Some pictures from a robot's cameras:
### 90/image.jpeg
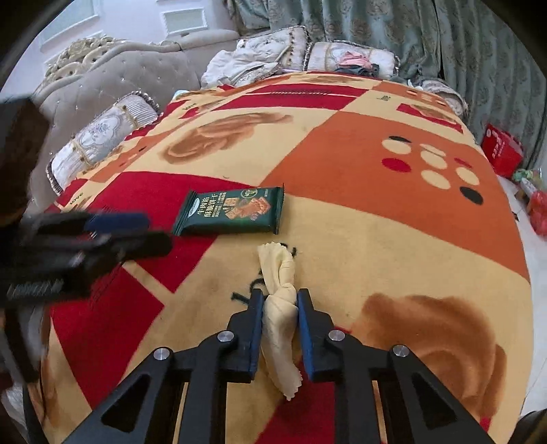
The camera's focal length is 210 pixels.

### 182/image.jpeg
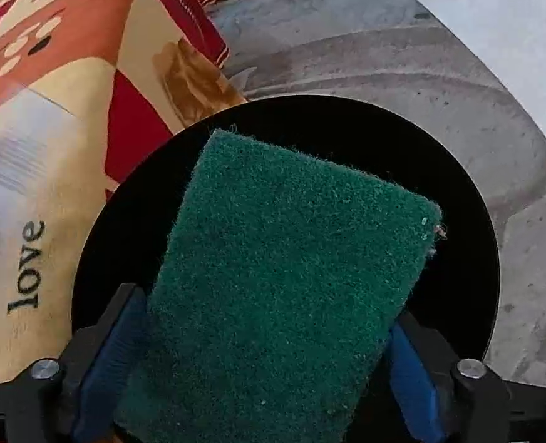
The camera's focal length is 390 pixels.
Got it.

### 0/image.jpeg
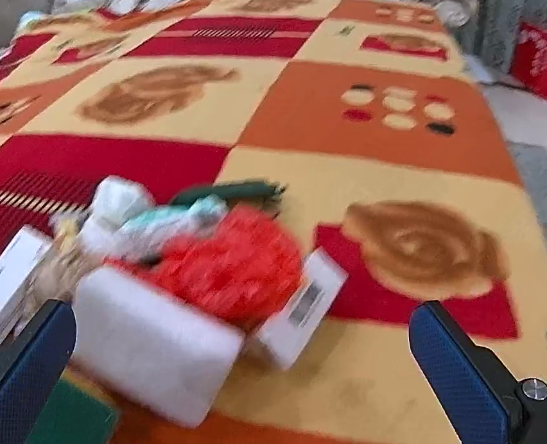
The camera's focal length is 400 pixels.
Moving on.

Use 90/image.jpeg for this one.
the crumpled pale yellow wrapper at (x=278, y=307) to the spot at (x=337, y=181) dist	13.6 centimetres
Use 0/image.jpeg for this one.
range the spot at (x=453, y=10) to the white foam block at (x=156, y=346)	135.4 centimetres
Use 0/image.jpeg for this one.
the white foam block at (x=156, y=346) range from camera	18.5 centimetres
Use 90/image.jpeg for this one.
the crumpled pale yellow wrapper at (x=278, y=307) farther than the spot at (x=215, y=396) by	5.9 centimetres
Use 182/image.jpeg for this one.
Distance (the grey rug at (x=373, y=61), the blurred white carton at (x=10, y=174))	86.2 centimetres
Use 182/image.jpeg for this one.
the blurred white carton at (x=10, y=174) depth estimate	23.5 centimetres
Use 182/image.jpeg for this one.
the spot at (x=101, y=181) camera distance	23.4 centimetres
